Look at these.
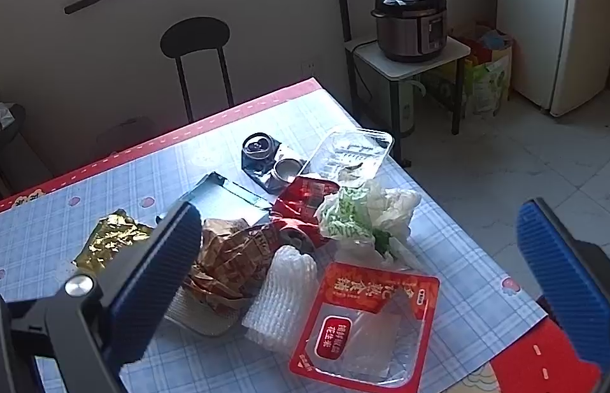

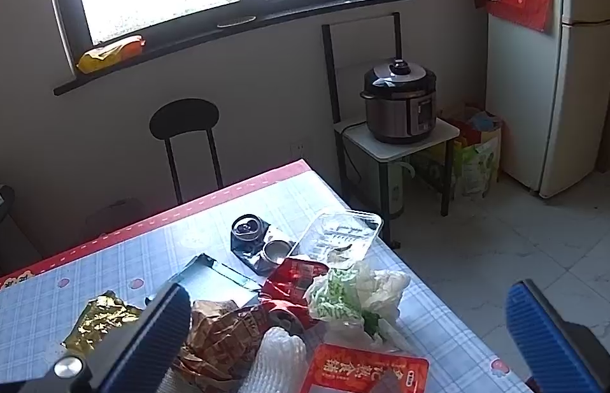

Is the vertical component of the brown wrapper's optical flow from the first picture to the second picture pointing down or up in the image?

Down.

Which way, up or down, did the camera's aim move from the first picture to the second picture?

Up.

